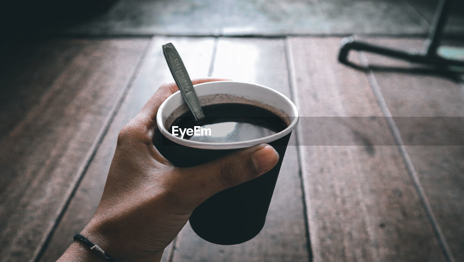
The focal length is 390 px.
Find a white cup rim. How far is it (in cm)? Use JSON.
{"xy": [227, 144], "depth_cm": 19.0}
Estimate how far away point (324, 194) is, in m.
0.316
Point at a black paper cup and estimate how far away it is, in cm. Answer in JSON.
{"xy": [242, 198], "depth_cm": 22.5}
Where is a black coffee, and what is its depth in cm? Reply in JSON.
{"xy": [228, 124], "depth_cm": 24.1}
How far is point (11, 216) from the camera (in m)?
0.311
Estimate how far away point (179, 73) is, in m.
0.224
